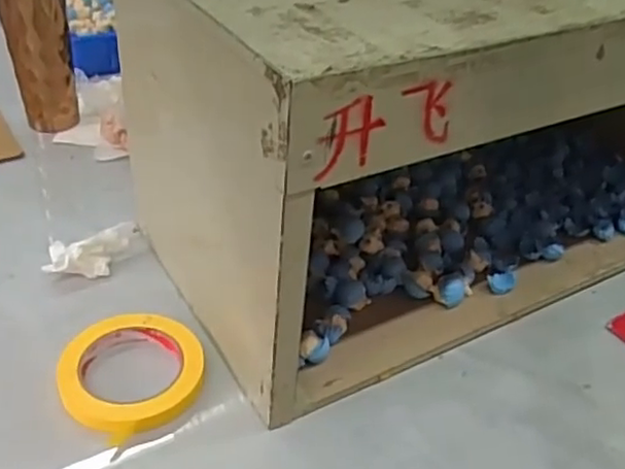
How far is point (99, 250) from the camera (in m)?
0.623
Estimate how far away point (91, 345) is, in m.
0.530
